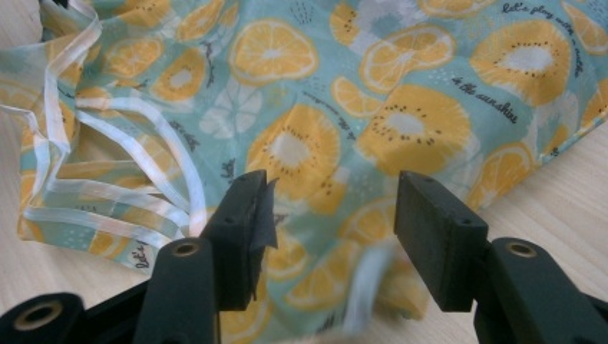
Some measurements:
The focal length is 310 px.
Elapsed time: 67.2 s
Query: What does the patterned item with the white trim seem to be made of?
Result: Thin fabric
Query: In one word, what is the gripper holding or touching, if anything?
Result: Unclear
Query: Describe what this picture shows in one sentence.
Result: A dark two-jawed gripper is positioned over a teal item printed with yellow fruit slices and edged with white trim, lying on a pale wood-look surface.
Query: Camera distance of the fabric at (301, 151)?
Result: Approx. 14.3 centimetres
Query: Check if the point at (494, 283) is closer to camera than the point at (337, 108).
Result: Yes
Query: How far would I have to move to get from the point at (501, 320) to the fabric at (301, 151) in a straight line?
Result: Approx. 9.9 centimetres
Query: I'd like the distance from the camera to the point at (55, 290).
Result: Approx. 15.4 centimetres
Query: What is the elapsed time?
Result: 67.2 s
